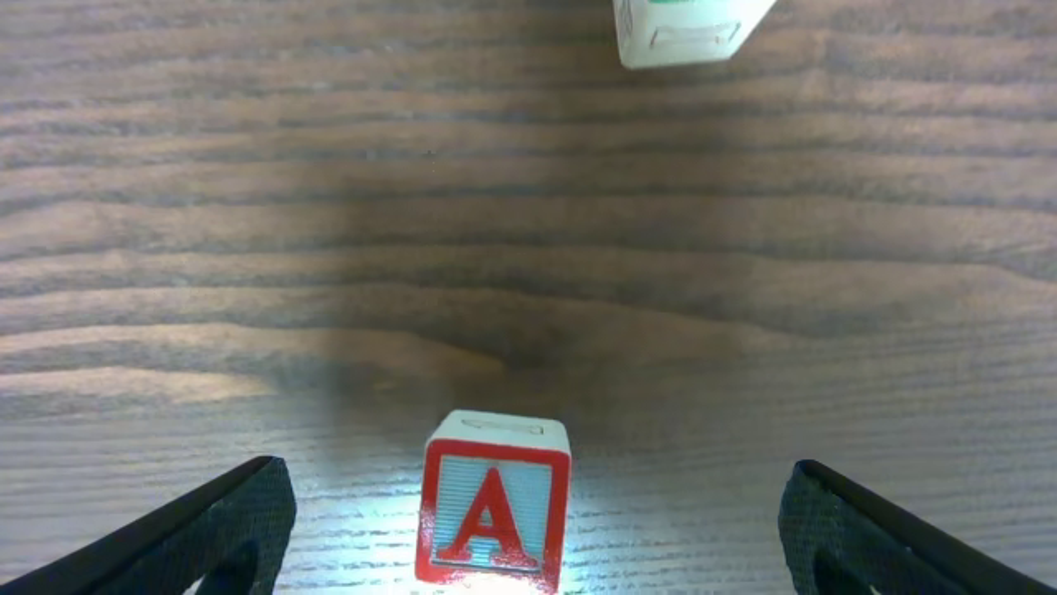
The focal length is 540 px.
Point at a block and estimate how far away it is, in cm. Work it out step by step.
Pixel: (497, 455)
Opposite edges: (422, 495), (565, 510)
Size in pixels = √((565 − 422)² + (510 − 495)²) = 144 px
Actual size ≈ 2.9 cm
Distance from the camera = focal length × actual size / size in pixels = 540 × 2.9 / 144 = 10.9 cm
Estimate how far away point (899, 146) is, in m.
0.142
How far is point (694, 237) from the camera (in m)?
0.141
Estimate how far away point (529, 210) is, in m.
0.141
